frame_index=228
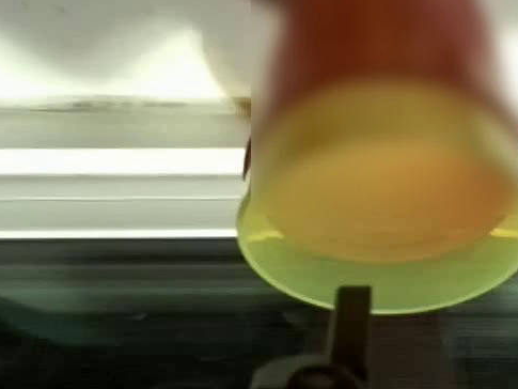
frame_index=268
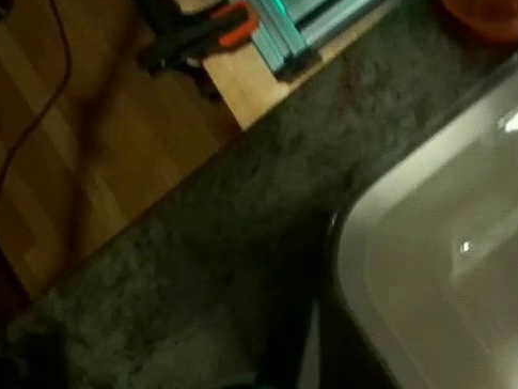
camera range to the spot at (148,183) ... 164.1 centimetres.
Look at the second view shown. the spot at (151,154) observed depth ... 164.1 centimetres.
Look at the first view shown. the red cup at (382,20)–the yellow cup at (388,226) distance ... 5.4 centimetres.
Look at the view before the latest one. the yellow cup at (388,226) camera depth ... 18.5 centimetres.
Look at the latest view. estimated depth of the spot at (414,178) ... 58.9 centimetres.
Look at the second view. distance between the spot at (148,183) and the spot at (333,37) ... 103.1 centimetres.
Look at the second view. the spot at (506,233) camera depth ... 73.5 centimetres.
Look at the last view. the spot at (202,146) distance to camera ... 159.5 centimetres.
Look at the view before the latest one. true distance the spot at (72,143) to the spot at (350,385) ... 21.0 centimetres.
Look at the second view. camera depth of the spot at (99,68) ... 169.3 centimetres.
